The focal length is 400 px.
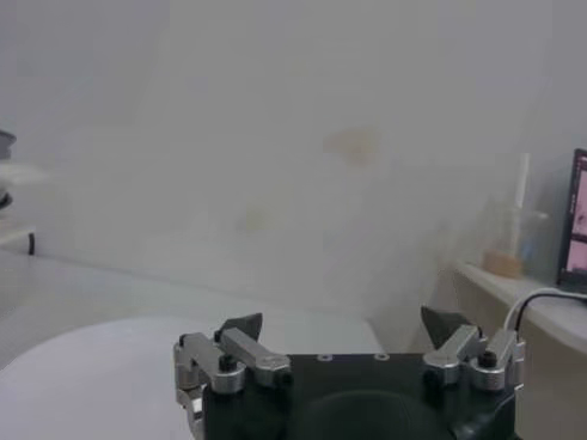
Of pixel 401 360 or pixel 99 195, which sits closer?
pixel 401 360

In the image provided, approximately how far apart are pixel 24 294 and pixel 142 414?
1.034 ft

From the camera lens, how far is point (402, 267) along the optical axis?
747mm

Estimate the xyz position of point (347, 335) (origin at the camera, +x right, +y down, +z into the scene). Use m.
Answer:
(0.094, 0.199, 0.672)

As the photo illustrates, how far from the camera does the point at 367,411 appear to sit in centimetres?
12.8

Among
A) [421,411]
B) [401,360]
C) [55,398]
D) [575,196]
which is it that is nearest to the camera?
[421,411]

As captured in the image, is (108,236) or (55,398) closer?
(55,398)

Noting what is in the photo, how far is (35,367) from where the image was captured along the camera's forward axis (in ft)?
1.290

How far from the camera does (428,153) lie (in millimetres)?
713

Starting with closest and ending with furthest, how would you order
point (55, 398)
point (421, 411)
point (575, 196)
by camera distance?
point (421, 411) < point (55, 398) < point (575, 196)

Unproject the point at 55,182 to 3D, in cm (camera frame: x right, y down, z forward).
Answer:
(-41.5, -6.6, 72.4)

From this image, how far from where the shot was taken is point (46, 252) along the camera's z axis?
0.740 m

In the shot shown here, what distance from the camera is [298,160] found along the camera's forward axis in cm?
71.6

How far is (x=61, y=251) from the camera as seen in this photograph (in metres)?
0.740

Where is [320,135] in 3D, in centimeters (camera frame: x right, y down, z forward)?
(5.1, -15.1, 70.9)

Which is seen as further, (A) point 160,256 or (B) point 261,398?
(A) point 160,256

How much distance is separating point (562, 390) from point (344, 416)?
0.849 m

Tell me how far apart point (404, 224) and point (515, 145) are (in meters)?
0.257

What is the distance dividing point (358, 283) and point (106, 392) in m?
0.472

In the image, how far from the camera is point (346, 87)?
0.696 meters

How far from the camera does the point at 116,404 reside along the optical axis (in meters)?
0.385

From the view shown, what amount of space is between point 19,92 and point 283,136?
452 mm

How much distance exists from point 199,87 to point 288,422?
2.183 feet
